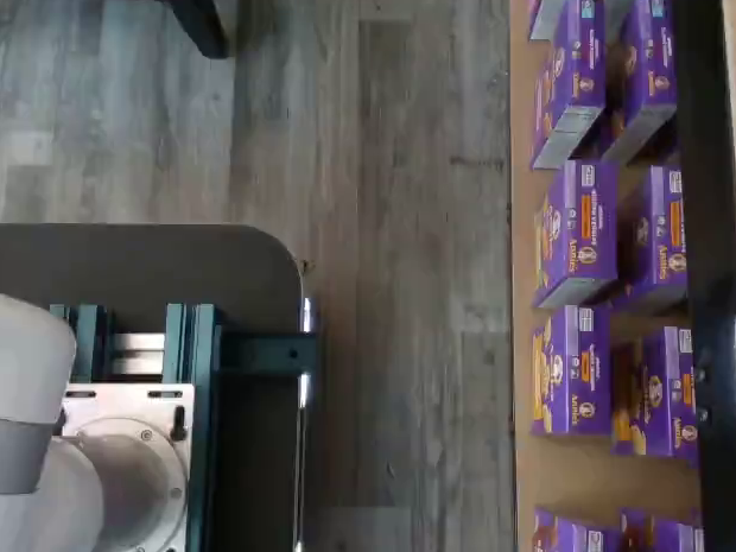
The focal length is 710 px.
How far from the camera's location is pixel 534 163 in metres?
1.00

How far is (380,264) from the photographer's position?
106.9cm

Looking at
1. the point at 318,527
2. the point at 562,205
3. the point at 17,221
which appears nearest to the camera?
the point at 562,205

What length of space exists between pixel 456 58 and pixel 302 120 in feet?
0.85

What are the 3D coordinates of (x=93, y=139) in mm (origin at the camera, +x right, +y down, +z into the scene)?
(-425, -211, 1130)

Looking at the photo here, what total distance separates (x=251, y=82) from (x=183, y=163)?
0.17m

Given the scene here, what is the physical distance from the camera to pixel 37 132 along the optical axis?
1.14m

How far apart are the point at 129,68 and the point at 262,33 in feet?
0.71

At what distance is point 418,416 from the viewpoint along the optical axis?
3.356 ft

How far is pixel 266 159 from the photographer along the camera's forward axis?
43.69 inches

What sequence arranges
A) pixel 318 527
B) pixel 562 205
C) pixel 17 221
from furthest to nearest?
pixel 17 221, pixel 318 527, pixel 562 205

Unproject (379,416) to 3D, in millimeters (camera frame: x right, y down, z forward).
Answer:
(16, 202, 1026)

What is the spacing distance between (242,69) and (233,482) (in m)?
0.75

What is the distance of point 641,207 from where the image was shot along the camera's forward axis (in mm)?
788

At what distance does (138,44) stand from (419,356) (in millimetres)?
664

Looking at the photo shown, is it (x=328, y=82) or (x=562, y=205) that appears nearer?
(x=562, y=205)

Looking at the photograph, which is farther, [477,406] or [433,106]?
[433,106]

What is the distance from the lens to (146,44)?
115.7 cm

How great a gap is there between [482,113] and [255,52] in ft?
1.21

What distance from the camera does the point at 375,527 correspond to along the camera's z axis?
99.7 centimetres

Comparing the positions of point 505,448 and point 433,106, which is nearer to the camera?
point 505,448

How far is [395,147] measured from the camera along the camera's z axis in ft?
3.62

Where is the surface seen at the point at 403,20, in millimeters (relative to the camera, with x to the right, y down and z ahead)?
(56, -404, 1148)
